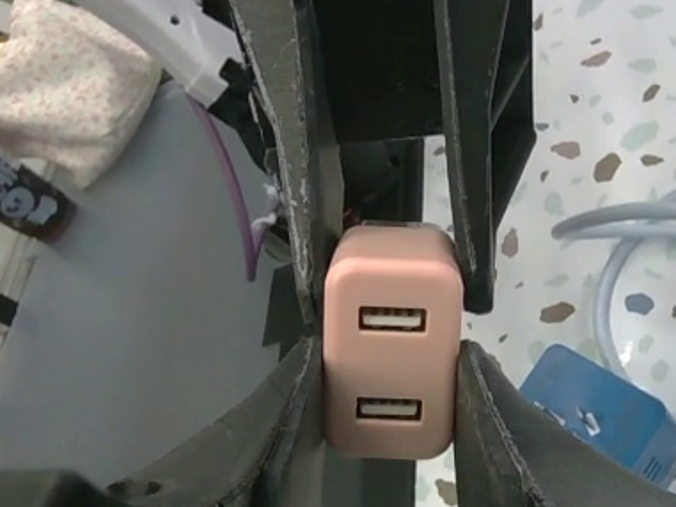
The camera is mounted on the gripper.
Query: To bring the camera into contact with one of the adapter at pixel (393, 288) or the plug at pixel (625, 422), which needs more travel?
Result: the plug
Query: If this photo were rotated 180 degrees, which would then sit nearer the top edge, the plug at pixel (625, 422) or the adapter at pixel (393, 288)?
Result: the plug
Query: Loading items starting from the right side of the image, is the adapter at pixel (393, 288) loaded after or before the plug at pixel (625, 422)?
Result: after
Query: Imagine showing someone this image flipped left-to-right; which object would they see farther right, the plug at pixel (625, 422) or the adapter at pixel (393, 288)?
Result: the adapter
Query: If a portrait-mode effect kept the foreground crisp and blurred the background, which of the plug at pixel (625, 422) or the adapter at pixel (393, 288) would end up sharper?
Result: the adapter
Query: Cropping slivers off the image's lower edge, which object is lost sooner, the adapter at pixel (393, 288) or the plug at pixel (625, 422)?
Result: the plug
